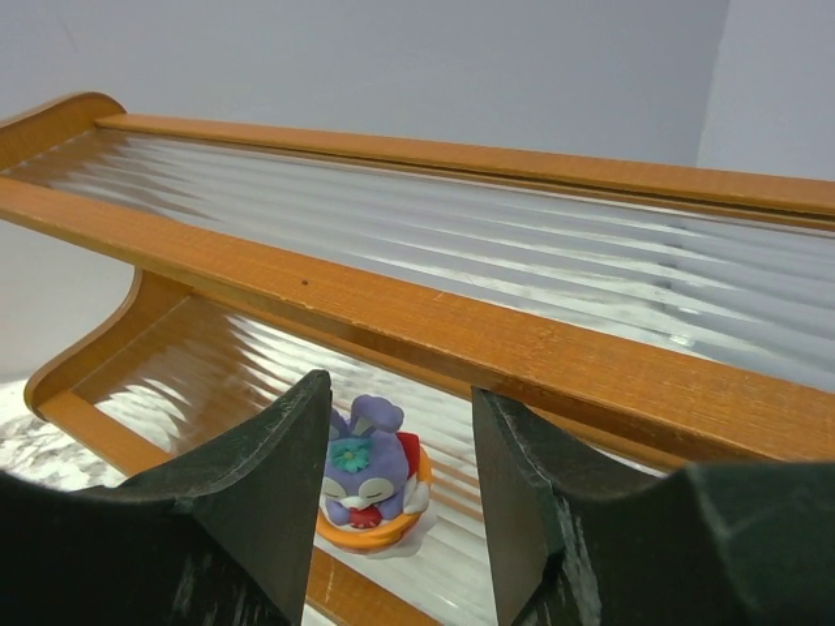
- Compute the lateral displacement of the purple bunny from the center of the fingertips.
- Left by 0.013 meters.
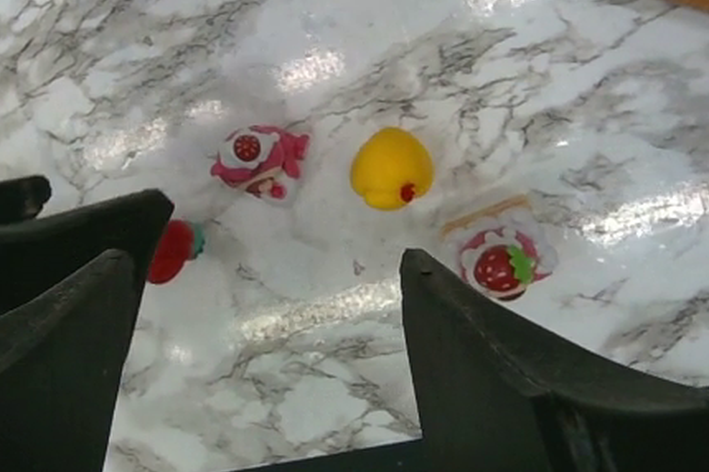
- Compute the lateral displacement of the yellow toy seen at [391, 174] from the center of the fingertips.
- Right by 0.055 meters.
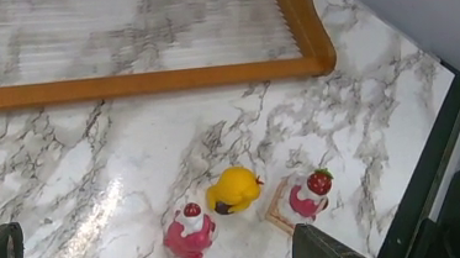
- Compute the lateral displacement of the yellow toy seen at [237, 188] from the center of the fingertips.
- Right by 0.059 meters.
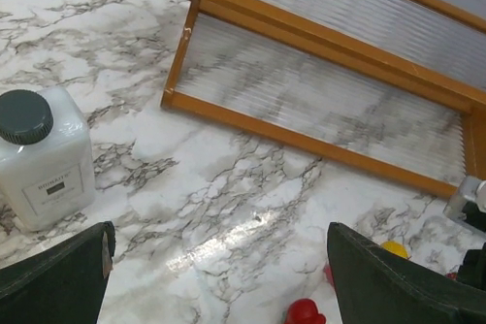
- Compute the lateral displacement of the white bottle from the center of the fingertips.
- Left by 0.130 meters.
